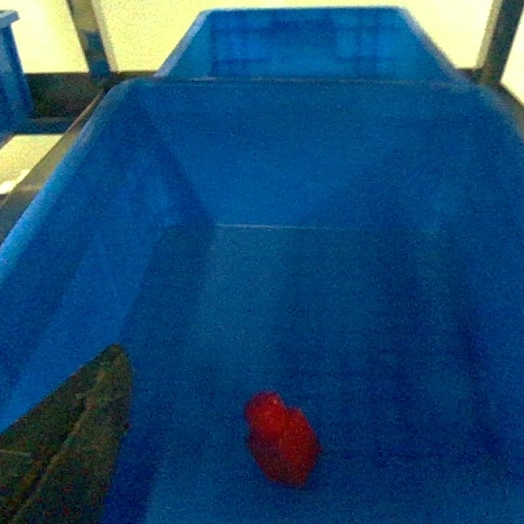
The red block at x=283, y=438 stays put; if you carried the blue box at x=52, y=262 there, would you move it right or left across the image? right
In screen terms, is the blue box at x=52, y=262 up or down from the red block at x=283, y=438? up
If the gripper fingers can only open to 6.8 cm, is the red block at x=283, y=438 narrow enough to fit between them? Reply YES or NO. YES
